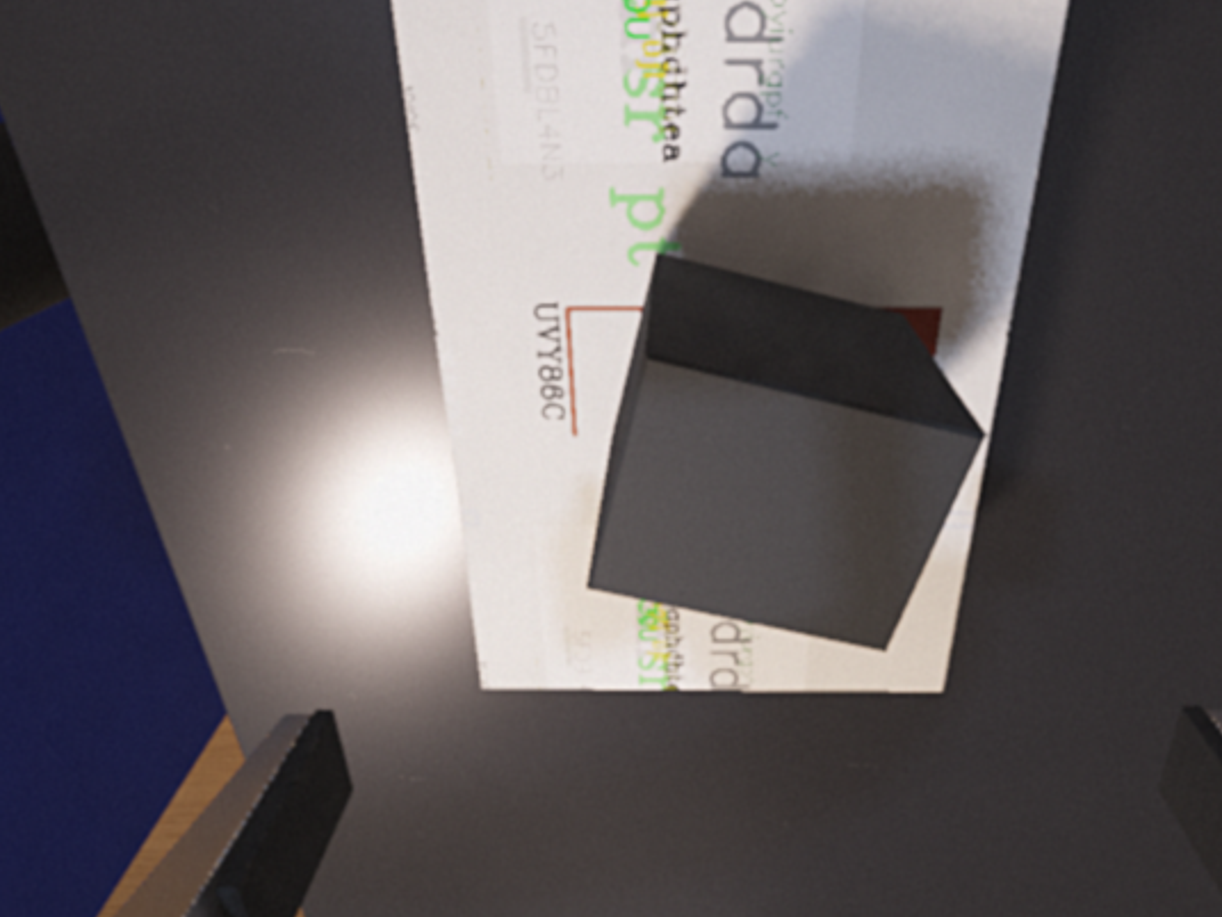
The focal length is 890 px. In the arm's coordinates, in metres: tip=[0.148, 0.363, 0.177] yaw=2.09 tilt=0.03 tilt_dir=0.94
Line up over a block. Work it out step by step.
Block: at (778, 457)
Spot straight below the gripper: (722, 450)
Gap right in the image ≈ 0.011 m
Gap up in the image ≈ -0.001 m
Image right, in the arm's axes = (cos(yaw), sin(yaw)) = (cos(2.09), sin(2.09)) = (-0.496, 0.868)
Image up, in the arm's axes = (-sin(yaw), cos(yaw)) = (-0.868, -0.496)
Move = gap right · image right + gap up · image up = 0.011 · (-0.496, 0.868) + (-0.001) · (-0.868, -0.496) = (-0.005, 0.010) m
Target = tip + move = (0.148, 0.363) + (-0.005, 0.010) = (0.143, 0.373) m
Distance to move = √((-0.005)² + 0.010²) = 0.011 m
Lined up to begin with (within 0.02 m)? 0.011 < 0.02, so yes
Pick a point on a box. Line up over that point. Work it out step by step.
Box: at (723, 156)
Spot straight below the gripper: (722, 450)
Gap right in the image ≈ 0.003 m
Gap up in the image ≈ 0.044 m
Image right, in the arm's axes = (cos(yaw), sin(yaw)) = (cos(2.09), sin(2.09)) = (-0.496, 0.868)
Image up, in the arm's axes = (-sin(yaw), cos(yaw)) = (-0.868, -0.496)
Move = gap right · image right + gap up · image up = 0.003 · (-0.496, 0.868) + 0.044 · (-0.868, -0.496) = (-0.040, -0.019) m
Target = tip + move = (0.148, 0.363) + (-0.040, -0.019) = (0.108, 0.344) m
Distance to move = √((-0.040)² + (-0.019)²) = 0.044 m
Lined up to begin with (within 0.02 m)? 0.044 ≥ 0.02, so no
